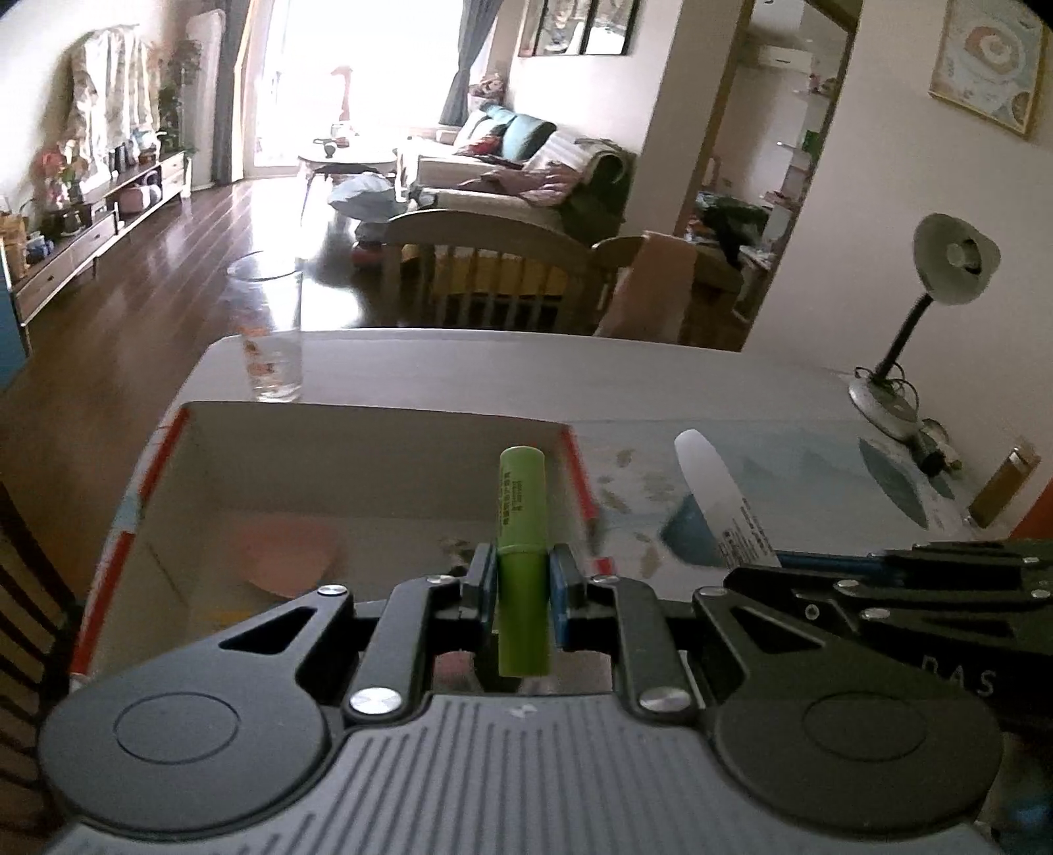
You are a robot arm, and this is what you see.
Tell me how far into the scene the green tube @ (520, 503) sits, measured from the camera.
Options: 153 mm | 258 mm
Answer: 153 mm
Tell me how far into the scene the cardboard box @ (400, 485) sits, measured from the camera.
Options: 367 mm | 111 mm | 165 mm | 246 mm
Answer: 367 mm
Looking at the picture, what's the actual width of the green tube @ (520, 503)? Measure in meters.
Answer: 0.014 m
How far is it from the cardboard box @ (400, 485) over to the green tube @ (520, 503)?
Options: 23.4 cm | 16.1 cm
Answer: 23.4 cm
